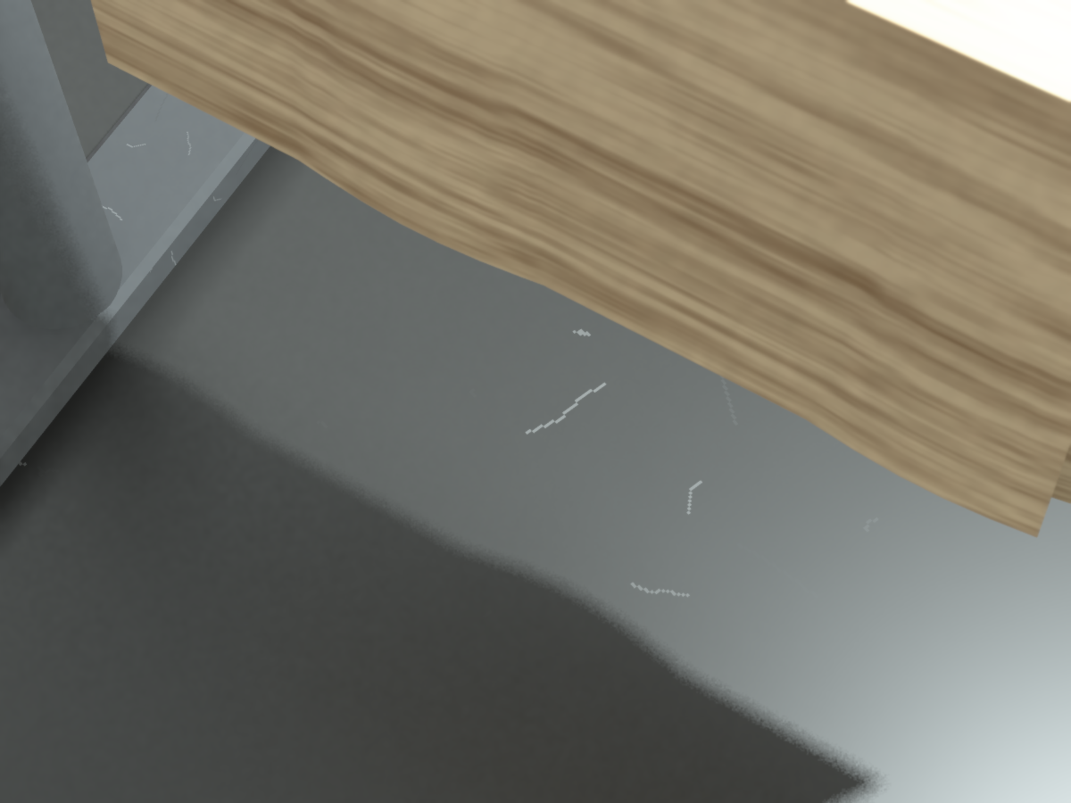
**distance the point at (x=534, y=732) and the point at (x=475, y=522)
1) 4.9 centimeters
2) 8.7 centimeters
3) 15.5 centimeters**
1

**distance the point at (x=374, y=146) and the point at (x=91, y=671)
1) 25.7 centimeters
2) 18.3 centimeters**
2

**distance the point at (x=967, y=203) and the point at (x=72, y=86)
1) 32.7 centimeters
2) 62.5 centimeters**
1

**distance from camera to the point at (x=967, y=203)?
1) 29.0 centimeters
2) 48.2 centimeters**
1

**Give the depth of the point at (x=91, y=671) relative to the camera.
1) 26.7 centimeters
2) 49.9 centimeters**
2

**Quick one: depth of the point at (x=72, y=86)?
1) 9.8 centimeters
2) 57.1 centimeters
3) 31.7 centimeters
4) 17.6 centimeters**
2

